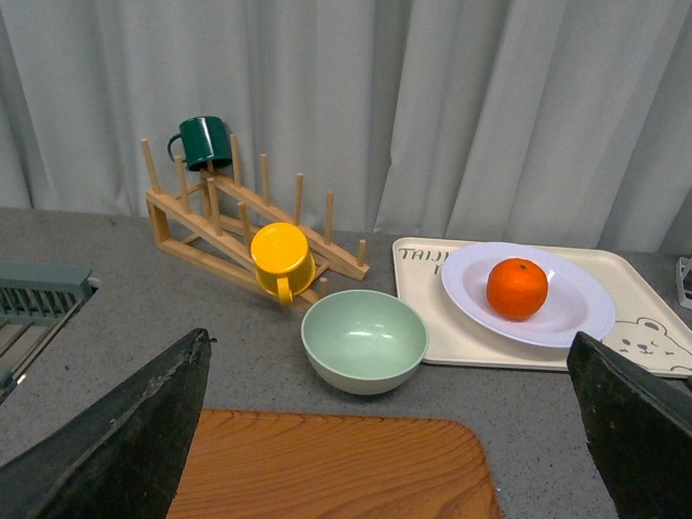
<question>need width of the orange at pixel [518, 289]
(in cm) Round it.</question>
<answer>7 centimeters wide.</answer>
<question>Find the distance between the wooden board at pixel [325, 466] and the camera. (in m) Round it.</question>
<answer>Its depth is about 0.38 meters.</answer>
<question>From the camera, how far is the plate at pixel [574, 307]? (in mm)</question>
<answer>Estimated at 601 millimeters.</answer>
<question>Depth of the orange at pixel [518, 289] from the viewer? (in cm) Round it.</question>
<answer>53 centimeters, roughly.</answer>
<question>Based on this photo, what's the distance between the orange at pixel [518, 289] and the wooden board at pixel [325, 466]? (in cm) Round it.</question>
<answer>~31 centimeters</answer>
